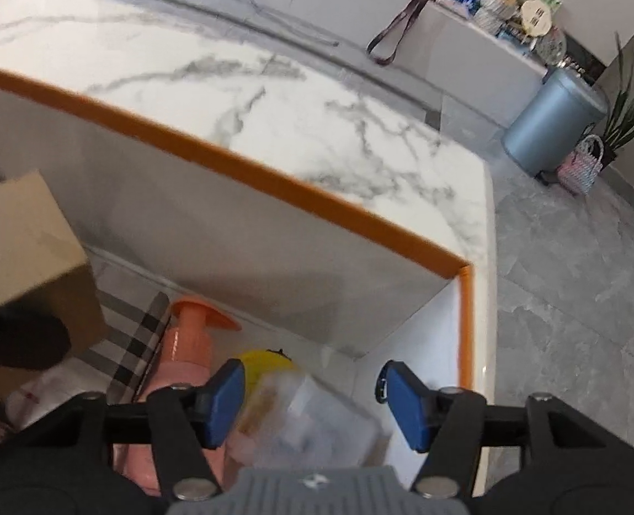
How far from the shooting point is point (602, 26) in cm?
124.7

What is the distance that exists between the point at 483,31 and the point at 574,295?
3.364ft

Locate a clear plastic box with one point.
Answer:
[307, 424]

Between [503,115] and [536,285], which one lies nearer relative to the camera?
[536,285]

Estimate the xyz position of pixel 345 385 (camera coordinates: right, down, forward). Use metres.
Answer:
(0.017, 0.077, 0.242)

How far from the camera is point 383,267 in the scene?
0.595ft

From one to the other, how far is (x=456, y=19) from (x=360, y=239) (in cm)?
150.8

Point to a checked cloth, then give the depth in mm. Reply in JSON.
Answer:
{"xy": [131, 341], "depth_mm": 194}

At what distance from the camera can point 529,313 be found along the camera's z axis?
97.0 centimetres

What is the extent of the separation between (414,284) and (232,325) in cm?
10.6

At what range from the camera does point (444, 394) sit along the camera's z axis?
10.1 centimetres

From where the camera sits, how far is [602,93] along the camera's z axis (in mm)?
1429

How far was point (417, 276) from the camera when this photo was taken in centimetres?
18.2

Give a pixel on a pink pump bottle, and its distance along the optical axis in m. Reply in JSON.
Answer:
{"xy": [183, 358], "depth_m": 0.190}

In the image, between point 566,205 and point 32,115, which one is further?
point 566,205

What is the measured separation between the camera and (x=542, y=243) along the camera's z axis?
1175 mm

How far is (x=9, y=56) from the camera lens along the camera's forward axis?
308 millimetres

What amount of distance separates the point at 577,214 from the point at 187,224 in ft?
5.377

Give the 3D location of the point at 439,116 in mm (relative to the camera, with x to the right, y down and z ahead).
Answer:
(438, -509, 1386)

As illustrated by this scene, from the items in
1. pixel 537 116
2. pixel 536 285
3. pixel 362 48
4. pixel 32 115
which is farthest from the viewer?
pixel 362 48
